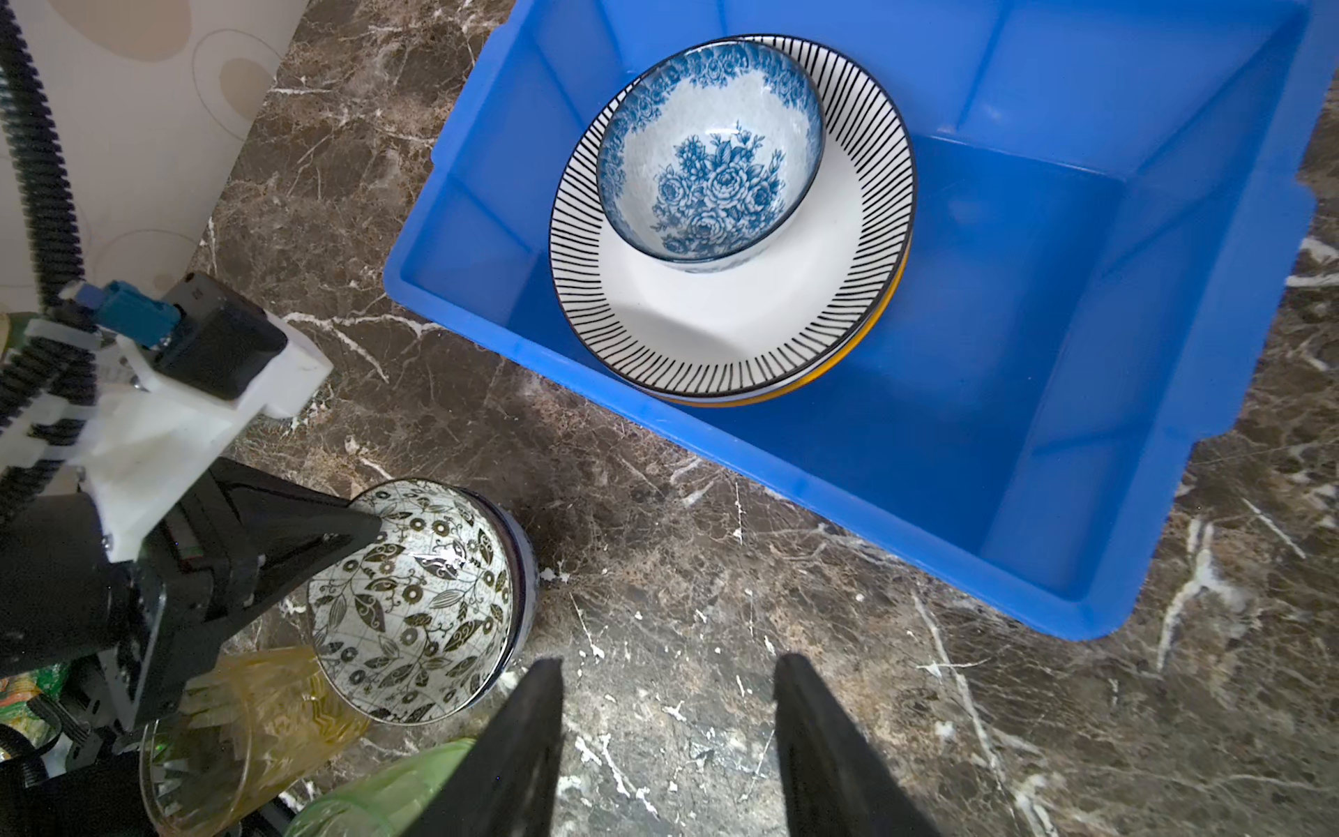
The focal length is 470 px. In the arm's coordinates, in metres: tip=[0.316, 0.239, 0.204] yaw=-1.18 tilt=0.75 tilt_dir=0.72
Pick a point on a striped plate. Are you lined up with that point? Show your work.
Striped plate: at (724, 319)
Spot straight below the gripper: (759, 583)
Gap right in the picture ≈ -0.009 m
Gap up in the picture ≈ 0.140 m
Picture right, in the arm's axes = (cos(yaw), sin(yaw)) = (cos(-1.18), sin(-1.18)) = (0.381, -0.925)
Picture up, in the arm's axes = (-sin(yaw), cos(yaw)) = (0.925, 0.381)
Move = gap right × picture right + gap up × picture up = -0.009 × (0.381, -0.925) + 0.140 × (0.925, 0.381) = (0.126, 0.062) m
New position = tip + move = (0.316, 0.239) + (0.126, 0.062) = (0.442, 0.301) m
Length of the move = √(0.126² + 0.062²) = 0.140 m
Lined up (within 0.02 m)? 0.140 ≥ 0.02, so no
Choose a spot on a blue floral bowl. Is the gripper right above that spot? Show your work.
Blue floral bowl: at (706, 182)
Spot straight below the gripper: (759, 583)
Gap right in the picture ≈ -0.016 m
Gap up in the picture ≈ 0.220 m
Picture right, in the arm's axes = (cos(yaw), sin(yaw)) = (cos(-1.18), sin(-1.18)) = (0.381, -0.925)
Picture up, in the arm's axes = (-sin(yaw), cos(yaw)) = (0.925, 0.381)
Move = gap right × picture right + gap up × picture up = -0.016 × (0.381, -0.925) + 0.220 × (0.925, 0.381) = (0.197, 0.099) m
New position = tip + move = (0.316, 0.239) + (0.197, 0.099) = (0.513, 0.338) m
Length of the move = √(0.197² + 0.099²) = 0.220 m
Lined up (within 0.02 m)? 0.220 ≥ 0.02, so no
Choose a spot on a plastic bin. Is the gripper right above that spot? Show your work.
Plastic bin: at (464, 239)
Spot straight below the gripper: (759, 583)
Gap right in the picture ≈ -0.165 m
Gap up in the picture ≈ 0.195 m
Picture right, in the arm's axes = (cos(yaw), sin(yaw)) = (cos(-1.18), sin(-1.18)) = (0.381, -0.925)
Picture up, in the arm's axes = (-sin(yaw), cos(yaw)) = (0.925, 0.381)
Move = gap right × picture right + gap up × picture up = -0.165 × (0.381, -0.925) + 0.195 × (0.925, 0.381) = (0.118, 0.227) m
New position = tip + move = (0.316, 0.239) + (0.118, 0.227) = (0.434, 0.466) m
Length of the move = √(0.118² + 0.227²) = 0.256 m
Lined up (within 0.02 m)? 0.256 ≥ 0.02, so no
